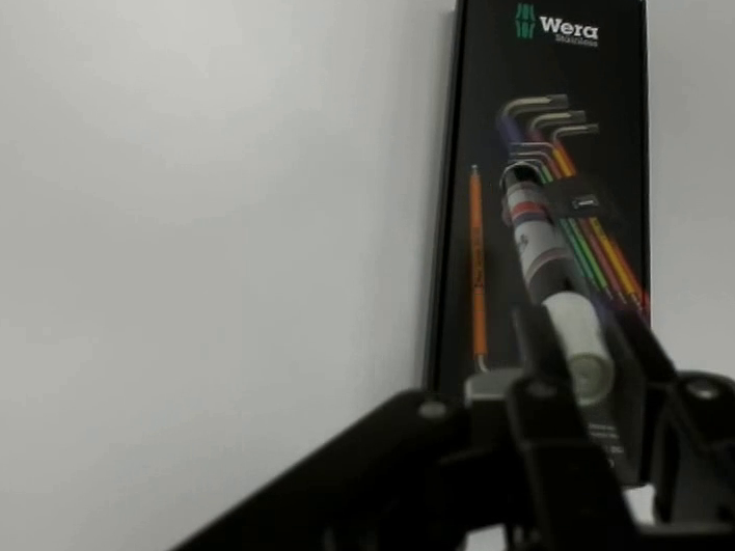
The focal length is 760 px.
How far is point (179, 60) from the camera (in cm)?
37.7
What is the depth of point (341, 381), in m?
0.341
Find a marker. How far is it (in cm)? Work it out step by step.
Pixel: (553, 287)
Edge pixels: (529, 294), (576, 274)
Size in the image = √((576 − 529)² + (294 − 274)²) = 51 px
Actual size ≈ 1.3 cm
Depth = focal length × actual size / size in the image = 760 × 1.3 / 51 = 19.4 cm
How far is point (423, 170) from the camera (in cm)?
37.9
